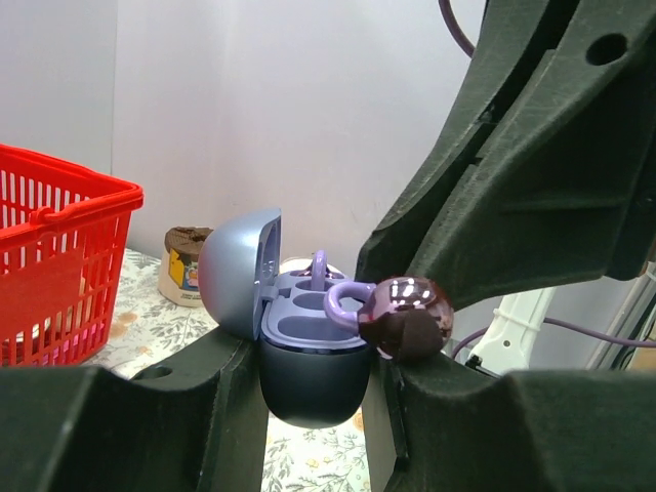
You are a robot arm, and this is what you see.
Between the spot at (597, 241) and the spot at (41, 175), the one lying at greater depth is the spot at (41, 175).
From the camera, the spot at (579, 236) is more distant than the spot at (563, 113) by 2.5 cm.
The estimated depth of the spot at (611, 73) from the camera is 9.5 cm.
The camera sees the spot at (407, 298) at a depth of 8.1 cm.
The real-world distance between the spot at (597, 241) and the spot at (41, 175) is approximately 63.2 cm.
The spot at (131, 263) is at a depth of 82.0 cm.
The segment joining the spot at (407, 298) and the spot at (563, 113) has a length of 6.0 cm.
